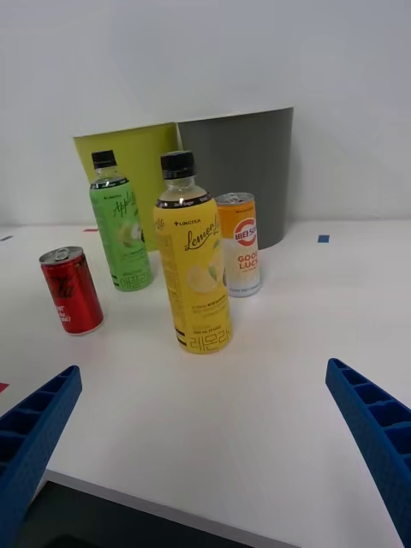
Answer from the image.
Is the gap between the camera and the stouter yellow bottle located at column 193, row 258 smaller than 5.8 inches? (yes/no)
no
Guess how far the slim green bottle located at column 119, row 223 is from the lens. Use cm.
48 centimeters
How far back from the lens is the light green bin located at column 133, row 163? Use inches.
23 inches
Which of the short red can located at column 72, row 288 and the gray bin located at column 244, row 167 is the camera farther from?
the gray bin
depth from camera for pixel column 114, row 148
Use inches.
22 inches
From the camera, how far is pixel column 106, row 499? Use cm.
25 centimeters
